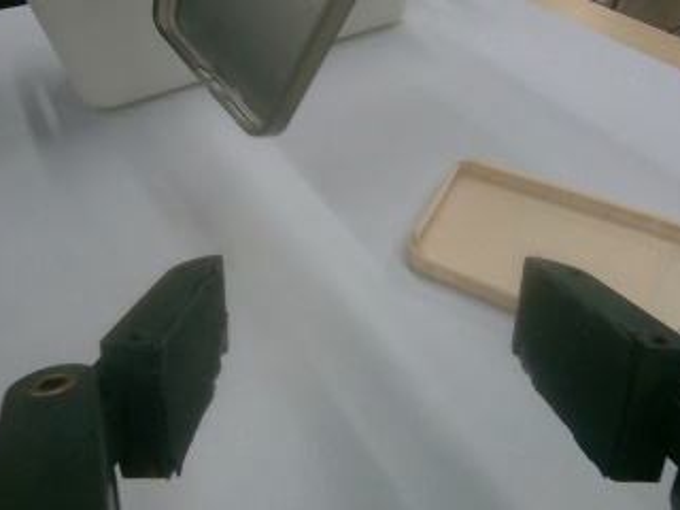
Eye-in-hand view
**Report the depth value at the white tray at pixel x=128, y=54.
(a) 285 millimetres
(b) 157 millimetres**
(a) 285 millimetres

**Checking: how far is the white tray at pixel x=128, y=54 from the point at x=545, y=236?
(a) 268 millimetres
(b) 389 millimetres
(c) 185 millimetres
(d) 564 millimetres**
(a) 268 millimetres

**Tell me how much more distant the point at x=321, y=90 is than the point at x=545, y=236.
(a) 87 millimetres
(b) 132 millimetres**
(a) 87 millimetres

